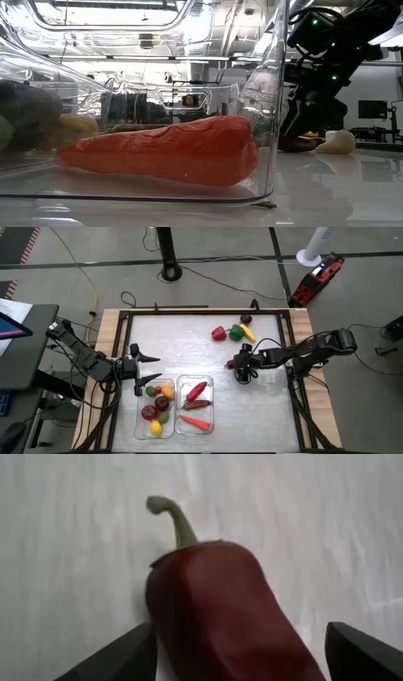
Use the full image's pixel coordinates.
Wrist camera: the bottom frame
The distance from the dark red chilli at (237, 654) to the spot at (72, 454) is 11 cm.
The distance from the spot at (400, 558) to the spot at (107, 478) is 14 cm.
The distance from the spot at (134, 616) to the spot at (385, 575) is 12 cm.
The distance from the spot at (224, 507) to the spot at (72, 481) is 7 cm.
